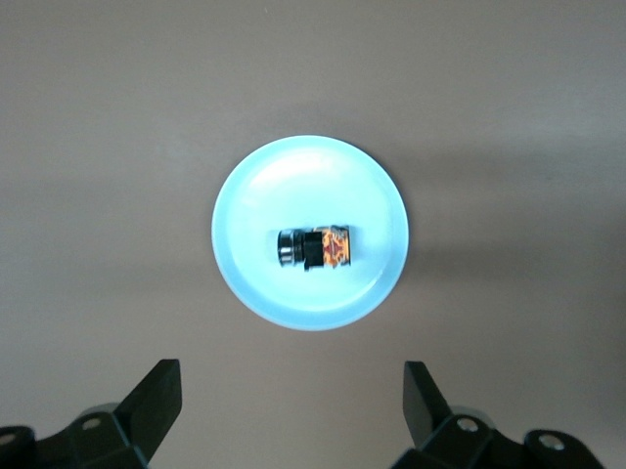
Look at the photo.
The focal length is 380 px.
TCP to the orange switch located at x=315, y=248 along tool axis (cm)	18.4
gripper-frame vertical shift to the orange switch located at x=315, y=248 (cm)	up by 3.7
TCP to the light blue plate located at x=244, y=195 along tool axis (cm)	20.9
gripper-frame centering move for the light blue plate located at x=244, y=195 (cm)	left by 5.9; up by 8.5
